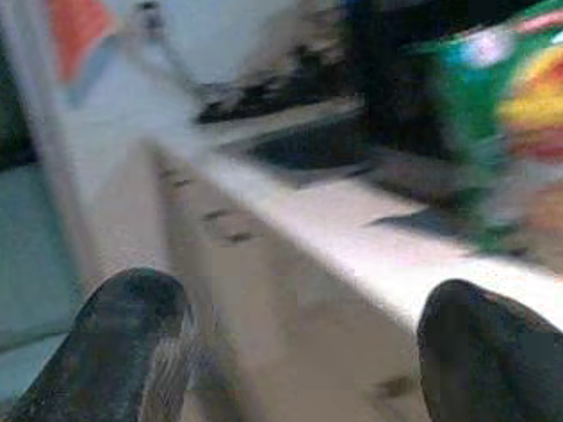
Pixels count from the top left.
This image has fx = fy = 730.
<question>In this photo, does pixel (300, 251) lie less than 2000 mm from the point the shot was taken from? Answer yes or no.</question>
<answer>yes</answer>
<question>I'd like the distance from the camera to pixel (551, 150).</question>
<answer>~441 mm</answer>
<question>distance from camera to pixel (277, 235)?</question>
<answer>~758 mm</answer>
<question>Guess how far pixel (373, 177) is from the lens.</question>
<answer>~833 mm</answer>
